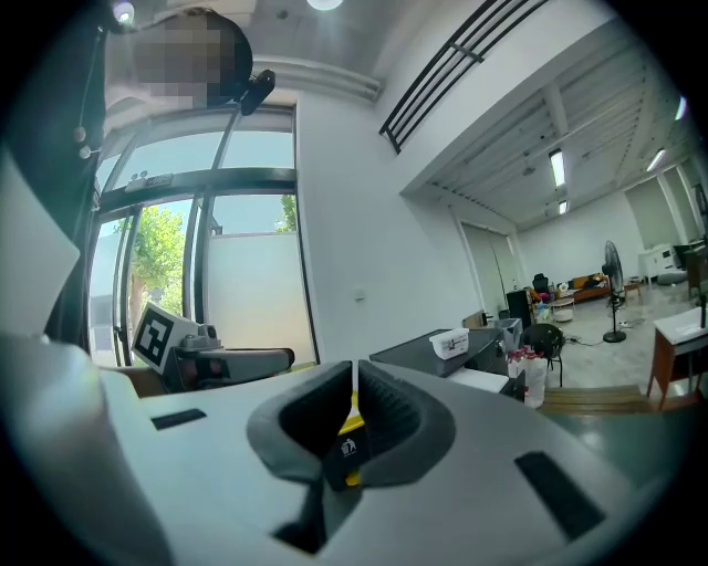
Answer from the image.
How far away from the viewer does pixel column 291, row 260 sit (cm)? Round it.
Maybe 146 centimeters.

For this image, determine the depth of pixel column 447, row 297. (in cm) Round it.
About 178 centimeters from the camera.

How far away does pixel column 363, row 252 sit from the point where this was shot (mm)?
Estimated at 1433 millimeters.

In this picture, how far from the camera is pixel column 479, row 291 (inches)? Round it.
It's about 83 inches away.

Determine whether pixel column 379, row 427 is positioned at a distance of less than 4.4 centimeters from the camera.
no

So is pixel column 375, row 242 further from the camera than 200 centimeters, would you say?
no

